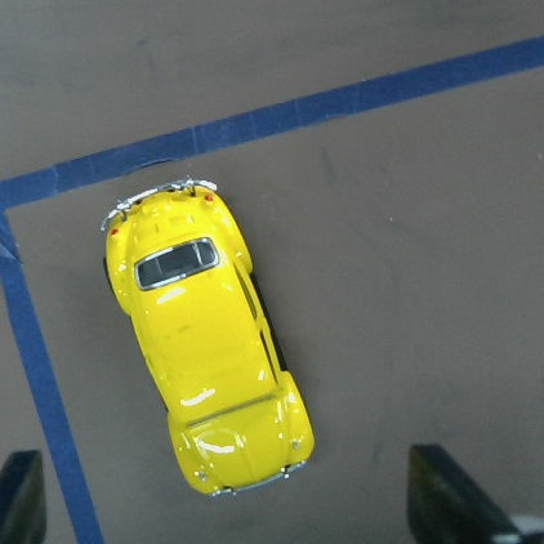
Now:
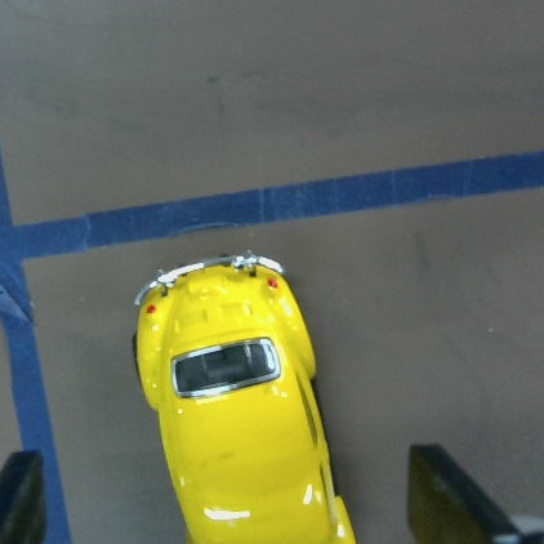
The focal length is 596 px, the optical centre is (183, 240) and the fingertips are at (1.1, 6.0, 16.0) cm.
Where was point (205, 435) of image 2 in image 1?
[165, 315]
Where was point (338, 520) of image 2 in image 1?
[288, 388]
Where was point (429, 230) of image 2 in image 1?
[331, 144]
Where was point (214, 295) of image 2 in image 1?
[163, 212]
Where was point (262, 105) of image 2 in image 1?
[184, 58]
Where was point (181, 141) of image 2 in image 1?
[123, 95]
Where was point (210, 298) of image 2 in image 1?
[160, 214]
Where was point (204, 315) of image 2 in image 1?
[156, 227]
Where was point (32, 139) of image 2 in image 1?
[1, 108]
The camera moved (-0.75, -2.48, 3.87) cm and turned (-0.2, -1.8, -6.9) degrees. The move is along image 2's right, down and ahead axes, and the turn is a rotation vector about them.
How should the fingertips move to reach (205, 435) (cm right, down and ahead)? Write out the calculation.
In image 1: (165, 315)
Lens distortion: small
Corrected for the turn = (165, 315) rotated by (0.2, 1.8, 6.9) degrees = (175, 311)
Disparity in y = 311 - 435 = -124 px
Pixels from centre = 311 - 240 = 71 px
Depth = (focal length * move down - pixels from centre * move ahead) / disparity = (596 * (-2.48) - 71 * 3.87) / (-124) = (-1478.08 - 274.77) / (-124) = -1752.85 / (-124) = 14.1 cm
Right of the camera = (x - centre x) * depth / focal length = (205 - 183) * 14.1 / 596 = 0.5 cm
Down from the camera = (y - centre y) * depth / focal length = (435 - 240) * 14.1 / 596 = 4.6 cm
From the fingertips = (right, down, depth) - fingertips = (0.5, 4.6, 14.1) - (1.1, 6.0, 16.0) = (-0.6, -1.4, -1.9) cm
Between the fingers? maybe
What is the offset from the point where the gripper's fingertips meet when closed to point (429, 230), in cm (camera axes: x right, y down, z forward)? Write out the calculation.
In image 1: (331, 144)
Lens distortion: small
Corrected for the turn = (331, 144) rotated by (0.2, 1.8, 6.9) degrees = (362, 161)
Disparity in y = 161 - 230 = -69 px
Pixels from centre = 161 - 240 = -79 px
Depth = (focal length * move down - pixels from centre * move ahead) / disparity = (596 * (-2.48) - (-79) * 3.87) / (-69) = (-1478.08 - (-305.73)) / (-69) = -1172.35 / (-69) = 17.0 cm
Right of the camera = (x - centre x) * depth / focal length = (429 - 183) * 17.0 / 596 = 7.0 cm
Down from the camera = (y - centre y) * depth / focal length = (230 - 240) * 17.0 / 596 = -0.3 cm
From the fingertips = (right, down, depth) - fingertips = (7.0, -0.3, 17.0) - (1.1, 6.0, 16.0) = (5.9, -6.3, 1.0) cm
Between the fingers? no
